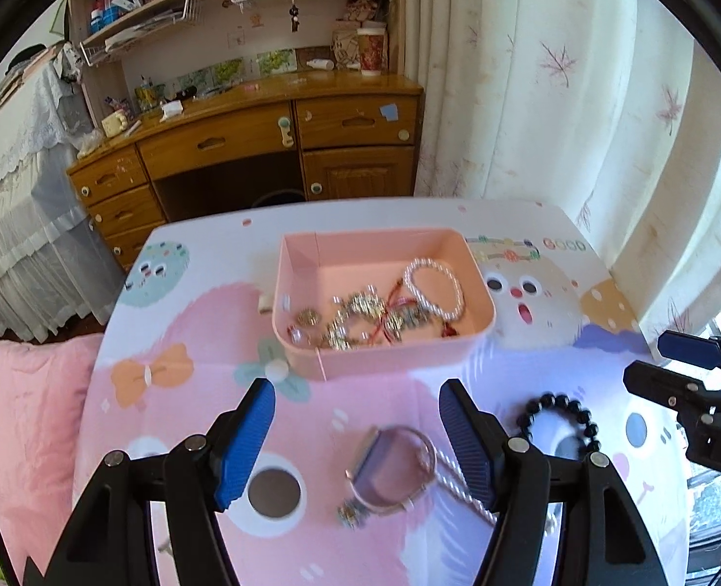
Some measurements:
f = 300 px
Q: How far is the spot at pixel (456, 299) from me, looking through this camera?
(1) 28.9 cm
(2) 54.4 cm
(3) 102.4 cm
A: 1
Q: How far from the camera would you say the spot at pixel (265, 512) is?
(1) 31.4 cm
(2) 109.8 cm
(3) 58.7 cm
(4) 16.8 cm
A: 4
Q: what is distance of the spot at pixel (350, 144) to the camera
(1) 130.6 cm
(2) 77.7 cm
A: 2
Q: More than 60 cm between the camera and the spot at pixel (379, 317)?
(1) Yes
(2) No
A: 2
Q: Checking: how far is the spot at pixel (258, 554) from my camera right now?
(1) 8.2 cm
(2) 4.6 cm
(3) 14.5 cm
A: 3
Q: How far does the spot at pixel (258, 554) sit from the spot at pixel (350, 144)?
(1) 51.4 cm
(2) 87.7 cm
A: 2
